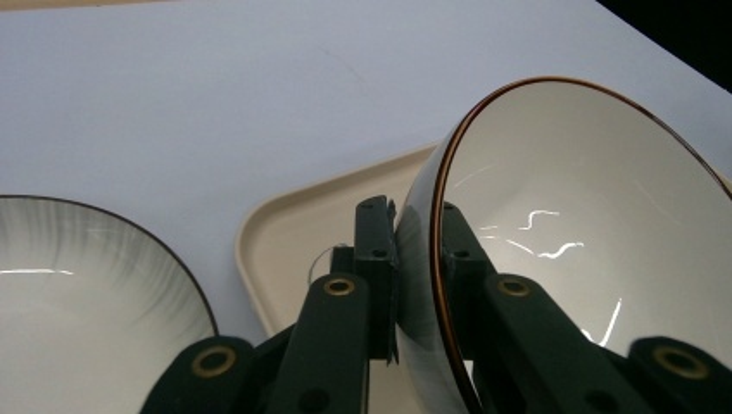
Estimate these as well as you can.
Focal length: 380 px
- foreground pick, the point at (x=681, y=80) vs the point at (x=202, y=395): the point at (x=202, y=395)
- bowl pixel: (x=586, y=233)
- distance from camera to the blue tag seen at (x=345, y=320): not in this picture
